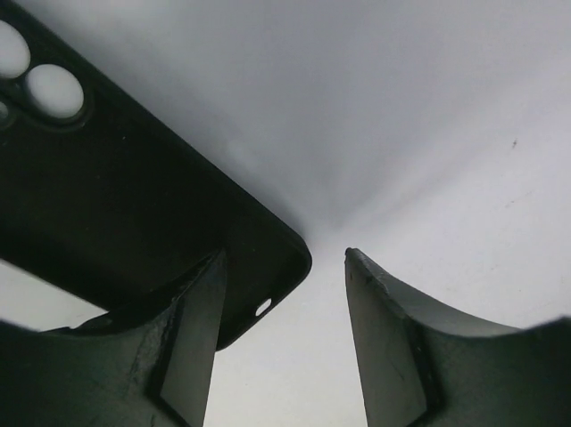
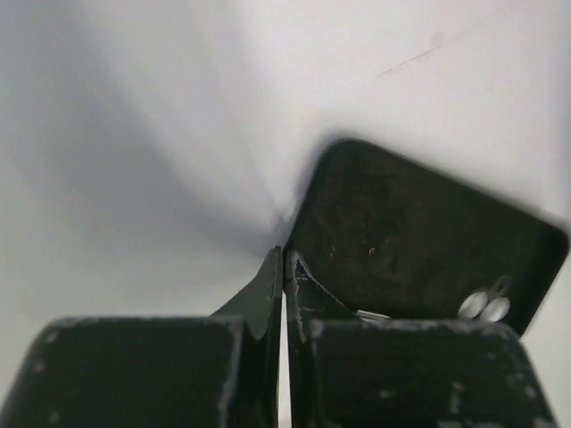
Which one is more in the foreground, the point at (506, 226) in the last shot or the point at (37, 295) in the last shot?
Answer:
The point at (37, 295) in the last shot is nearer the lens.
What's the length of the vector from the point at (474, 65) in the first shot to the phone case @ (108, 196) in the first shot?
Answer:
That's roughly 15.2 centimetres.
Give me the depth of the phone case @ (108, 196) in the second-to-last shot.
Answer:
Approximately 13.1 centimetres.
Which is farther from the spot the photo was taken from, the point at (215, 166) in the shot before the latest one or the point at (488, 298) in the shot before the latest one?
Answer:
The point at (488, 298) in the shot before the latest one is the farther one.
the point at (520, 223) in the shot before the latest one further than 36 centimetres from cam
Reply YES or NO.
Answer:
NO.
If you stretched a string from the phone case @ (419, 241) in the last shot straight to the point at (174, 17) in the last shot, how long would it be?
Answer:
That's roughly 13.7 centimetres.
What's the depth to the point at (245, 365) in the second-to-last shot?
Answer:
About 19.6 centimetres.
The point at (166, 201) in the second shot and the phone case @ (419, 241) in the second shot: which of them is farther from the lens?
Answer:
The more distant is the phone case @ (419, 241) in the second shot.
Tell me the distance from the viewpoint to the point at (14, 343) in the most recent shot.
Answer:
Estimated at 13.1 centimetres.
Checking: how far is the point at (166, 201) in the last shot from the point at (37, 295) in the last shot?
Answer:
Looks like 5.9 centimetres.
